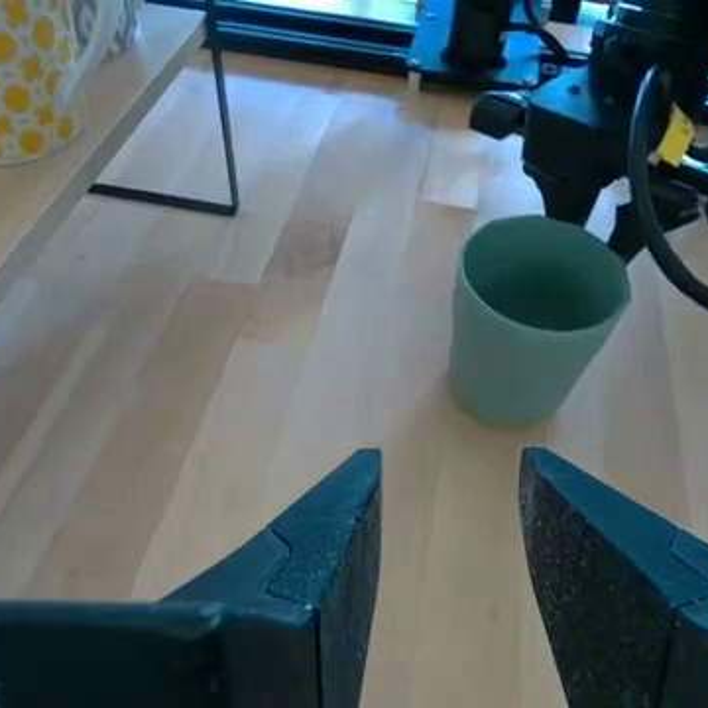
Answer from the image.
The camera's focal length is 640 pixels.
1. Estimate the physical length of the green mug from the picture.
11.8 centimetres
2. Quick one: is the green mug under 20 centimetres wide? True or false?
True
